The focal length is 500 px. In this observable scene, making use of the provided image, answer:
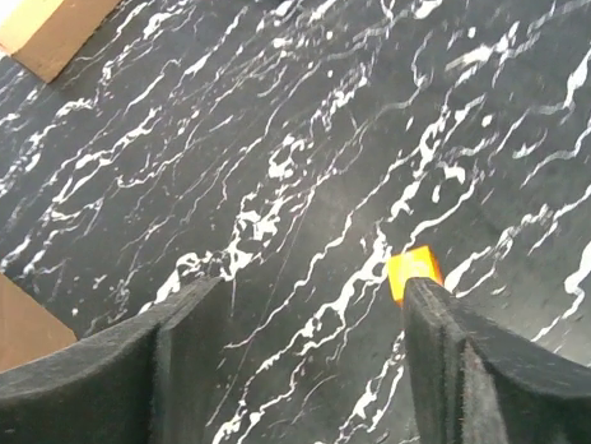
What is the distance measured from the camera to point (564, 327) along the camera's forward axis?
0.910 feet

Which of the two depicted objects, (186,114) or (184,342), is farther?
(186,114)

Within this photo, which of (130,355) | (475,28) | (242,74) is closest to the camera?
(130,355)

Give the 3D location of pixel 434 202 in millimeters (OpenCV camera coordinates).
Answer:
(99, -14, 350)

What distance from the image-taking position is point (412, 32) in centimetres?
42.9

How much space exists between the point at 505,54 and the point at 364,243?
184mm

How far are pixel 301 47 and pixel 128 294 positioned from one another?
0.28 m

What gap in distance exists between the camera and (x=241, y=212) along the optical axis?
42.9 cm

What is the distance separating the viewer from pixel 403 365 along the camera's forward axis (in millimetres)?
312

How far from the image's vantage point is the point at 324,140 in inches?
16.59

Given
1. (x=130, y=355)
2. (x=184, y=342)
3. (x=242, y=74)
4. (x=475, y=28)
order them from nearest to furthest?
(x=130, y=355)
(x=184, y=342)
(x=475, y=28)
(x=242, y=74)

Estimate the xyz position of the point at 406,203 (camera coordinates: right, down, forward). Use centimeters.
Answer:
(8.1, -1.3, 36.0)

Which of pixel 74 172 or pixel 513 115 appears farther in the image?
pixel 74 172

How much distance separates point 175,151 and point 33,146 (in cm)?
23.2

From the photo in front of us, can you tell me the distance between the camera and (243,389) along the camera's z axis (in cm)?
35.6

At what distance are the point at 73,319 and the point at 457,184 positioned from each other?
35.6 centimetres

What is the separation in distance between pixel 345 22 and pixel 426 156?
180 millimetres

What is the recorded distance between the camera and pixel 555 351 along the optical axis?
0.27 m

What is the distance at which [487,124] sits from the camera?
0.36 metres

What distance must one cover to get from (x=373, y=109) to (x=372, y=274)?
14.6cm

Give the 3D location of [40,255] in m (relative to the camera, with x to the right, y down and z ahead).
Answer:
(-0.258, 0.034, 0.529)

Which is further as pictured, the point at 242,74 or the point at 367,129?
the point at 242,74

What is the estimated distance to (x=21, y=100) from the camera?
0.69m
